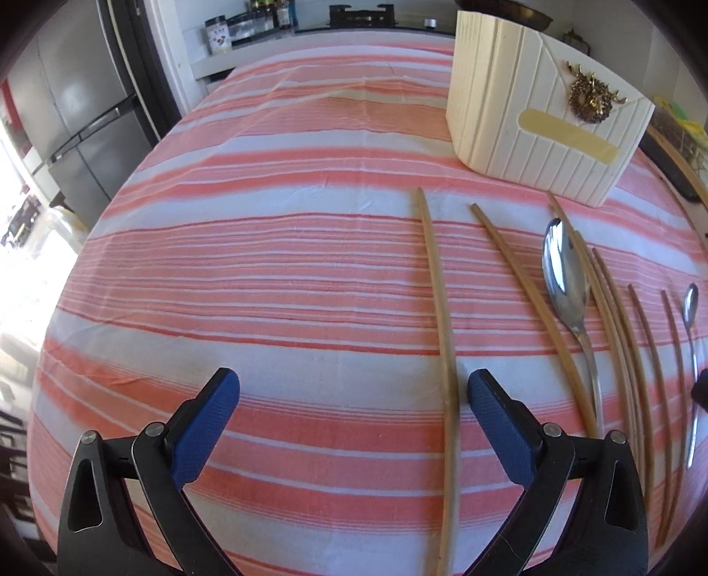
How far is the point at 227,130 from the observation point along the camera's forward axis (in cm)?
23.5

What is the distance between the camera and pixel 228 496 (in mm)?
86

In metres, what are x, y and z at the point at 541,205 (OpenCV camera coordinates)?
(0.141, -0.065, 0.160)

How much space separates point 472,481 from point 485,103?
0.694 feet

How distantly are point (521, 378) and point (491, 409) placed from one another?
3.8 centimetres

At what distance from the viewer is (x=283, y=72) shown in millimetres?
343

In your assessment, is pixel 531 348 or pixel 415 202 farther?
pixel 415 202

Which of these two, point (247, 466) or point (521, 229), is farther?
point (521, 229)

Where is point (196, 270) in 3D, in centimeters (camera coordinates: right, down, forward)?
(-9.4, -1.4, 14.6)

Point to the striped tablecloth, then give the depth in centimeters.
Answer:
(265, 274), 14.1 centimeters

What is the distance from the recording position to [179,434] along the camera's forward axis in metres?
0.064

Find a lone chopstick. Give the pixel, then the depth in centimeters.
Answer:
(442, 332), 12.0 centimeters

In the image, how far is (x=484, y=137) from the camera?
152mm

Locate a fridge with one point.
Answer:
(80, 111)

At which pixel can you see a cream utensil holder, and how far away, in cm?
(531,111), 11.9 cm

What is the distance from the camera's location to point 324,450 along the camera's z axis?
98 millimetres

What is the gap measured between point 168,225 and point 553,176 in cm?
29.6

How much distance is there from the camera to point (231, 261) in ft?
0.482

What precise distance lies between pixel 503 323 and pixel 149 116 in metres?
0.836

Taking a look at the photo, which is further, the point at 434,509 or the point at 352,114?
the point at 352,114

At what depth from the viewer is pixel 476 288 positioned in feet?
0.428
